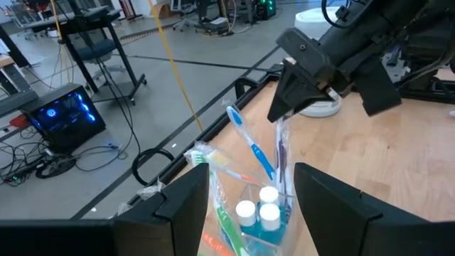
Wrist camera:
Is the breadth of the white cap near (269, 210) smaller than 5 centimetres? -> Yes
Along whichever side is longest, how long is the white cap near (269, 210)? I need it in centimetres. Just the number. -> 3.0
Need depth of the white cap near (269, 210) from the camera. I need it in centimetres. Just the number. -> 25.6
